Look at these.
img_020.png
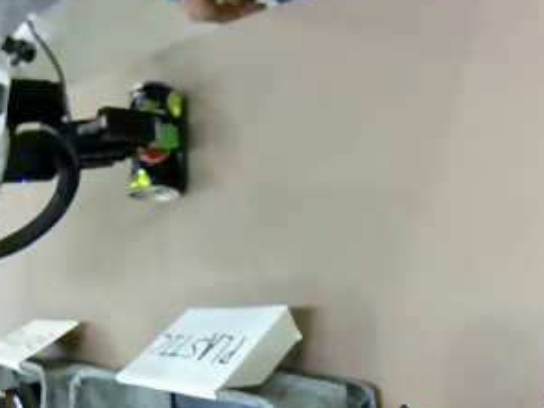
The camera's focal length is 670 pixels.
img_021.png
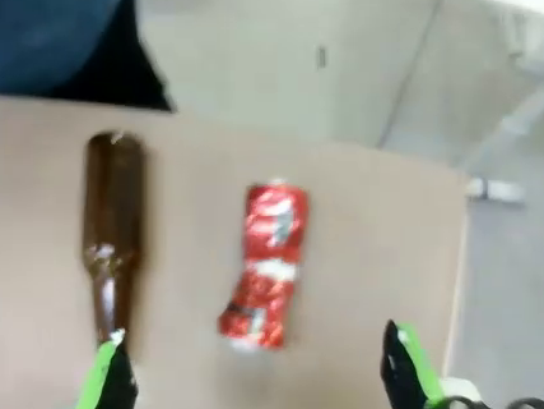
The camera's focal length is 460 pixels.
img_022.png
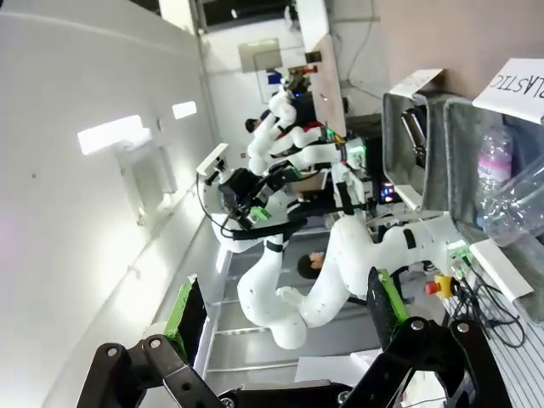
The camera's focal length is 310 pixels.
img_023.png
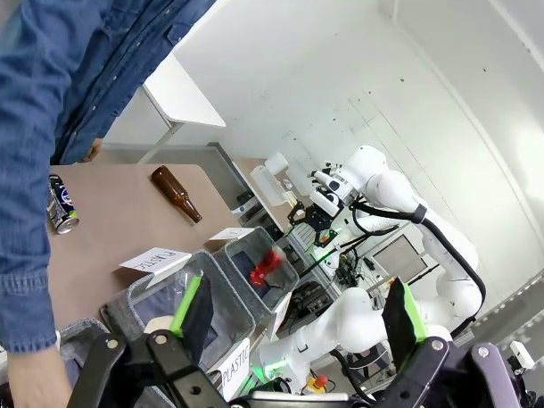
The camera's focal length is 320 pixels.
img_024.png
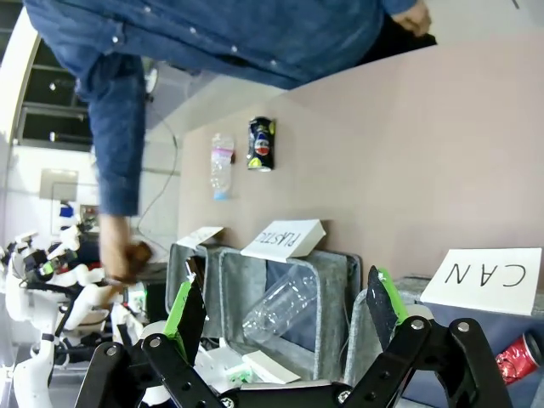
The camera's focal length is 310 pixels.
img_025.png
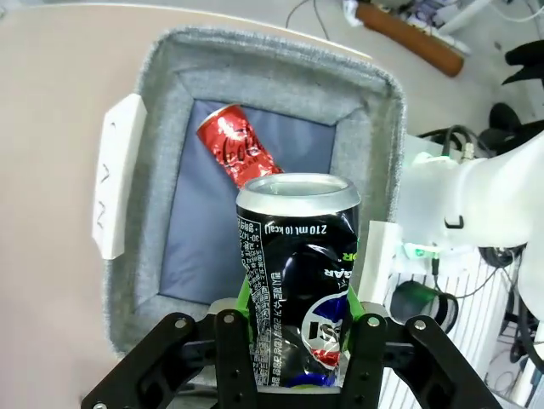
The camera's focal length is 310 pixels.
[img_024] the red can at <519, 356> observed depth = 23.4 cm
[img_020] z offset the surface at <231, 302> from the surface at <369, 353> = 11.1 cm
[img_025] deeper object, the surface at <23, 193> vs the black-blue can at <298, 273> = the surface at <23, 193>
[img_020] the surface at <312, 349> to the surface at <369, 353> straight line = 5.6 cm
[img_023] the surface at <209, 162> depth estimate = 341.0 cm
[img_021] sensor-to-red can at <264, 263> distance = 34.2 cm
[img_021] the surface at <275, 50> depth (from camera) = 144.0 cm
